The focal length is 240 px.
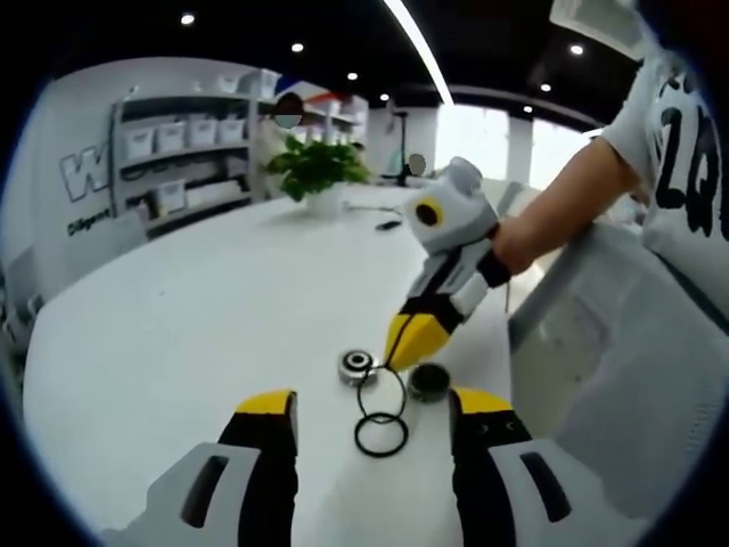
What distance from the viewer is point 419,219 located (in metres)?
0.22

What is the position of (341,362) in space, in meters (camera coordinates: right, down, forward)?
(-0.029, 0.082, 0.231)

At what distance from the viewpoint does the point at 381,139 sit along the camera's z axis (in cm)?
442.9

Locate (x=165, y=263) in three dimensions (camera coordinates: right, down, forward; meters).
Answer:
(-0.559, -0.045, 0.486)

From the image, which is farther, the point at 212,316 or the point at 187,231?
the point at 187,231

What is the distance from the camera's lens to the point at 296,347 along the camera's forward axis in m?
0.27

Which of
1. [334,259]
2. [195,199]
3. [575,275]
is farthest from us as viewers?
[195,199]

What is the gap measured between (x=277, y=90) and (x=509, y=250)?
12.322ft

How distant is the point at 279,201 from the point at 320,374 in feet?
4.08

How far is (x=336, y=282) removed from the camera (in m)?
0.42

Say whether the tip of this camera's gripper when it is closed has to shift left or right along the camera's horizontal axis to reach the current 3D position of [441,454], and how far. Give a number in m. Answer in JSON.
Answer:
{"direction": "right", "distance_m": 0.055}

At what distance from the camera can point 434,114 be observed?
4.15 meters

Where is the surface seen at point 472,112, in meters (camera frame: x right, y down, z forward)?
(2.112, -3.494, 3.825)

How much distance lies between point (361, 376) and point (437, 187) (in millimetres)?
189

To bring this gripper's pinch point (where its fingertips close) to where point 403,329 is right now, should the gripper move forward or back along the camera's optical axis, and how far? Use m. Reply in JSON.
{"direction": "forward", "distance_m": 0.073}

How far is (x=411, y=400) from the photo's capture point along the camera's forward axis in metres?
0.21

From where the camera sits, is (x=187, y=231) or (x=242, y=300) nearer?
(x=242, y=300)

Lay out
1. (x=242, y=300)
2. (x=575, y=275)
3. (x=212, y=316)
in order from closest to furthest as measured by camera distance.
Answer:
(x=575, y=275), (x=212, y=316), (x=242, y=300)

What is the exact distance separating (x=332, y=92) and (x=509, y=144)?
11.752 ft

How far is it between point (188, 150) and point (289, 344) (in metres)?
2.16

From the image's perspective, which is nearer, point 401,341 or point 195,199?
point 401,341

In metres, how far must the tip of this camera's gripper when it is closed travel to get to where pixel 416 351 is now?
0.06

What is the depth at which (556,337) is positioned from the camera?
0.768 ft

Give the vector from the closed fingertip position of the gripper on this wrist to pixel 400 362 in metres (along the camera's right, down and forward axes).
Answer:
(0.018, 0.001, 0.052)

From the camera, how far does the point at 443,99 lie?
3.84 m

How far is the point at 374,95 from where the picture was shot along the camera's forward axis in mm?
4101

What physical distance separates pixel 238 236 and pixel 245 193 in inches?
76.06
